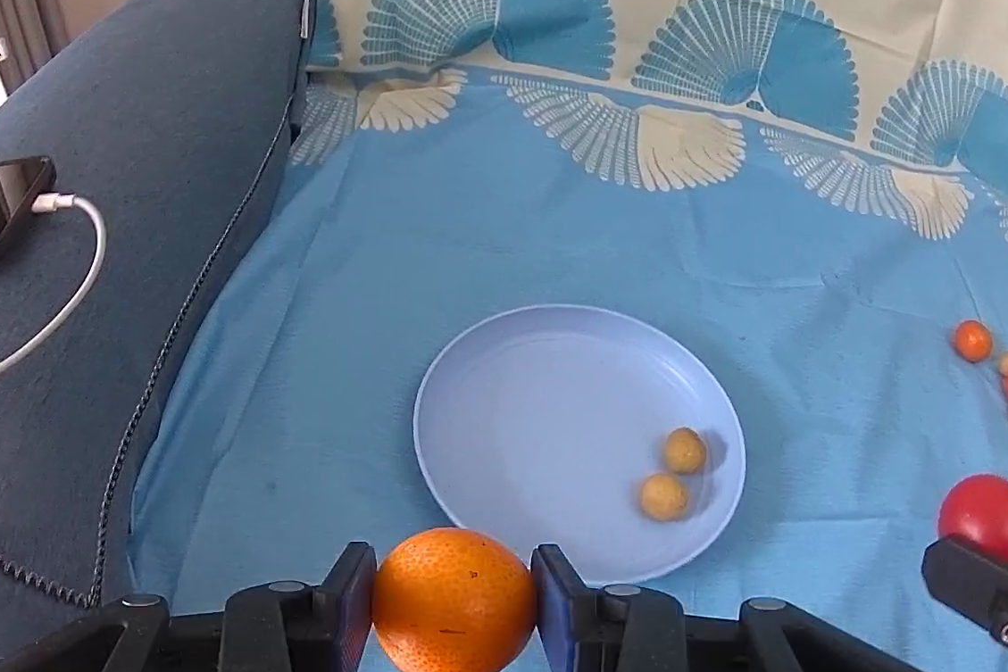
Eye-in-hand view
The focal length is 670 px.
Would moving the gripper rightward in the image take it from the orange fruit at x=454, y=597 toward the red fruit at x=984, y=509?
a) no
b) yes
b)
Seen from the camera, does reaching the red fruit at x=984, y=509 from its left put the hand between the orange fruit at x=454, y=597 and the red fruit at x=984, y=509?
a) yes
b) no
a)
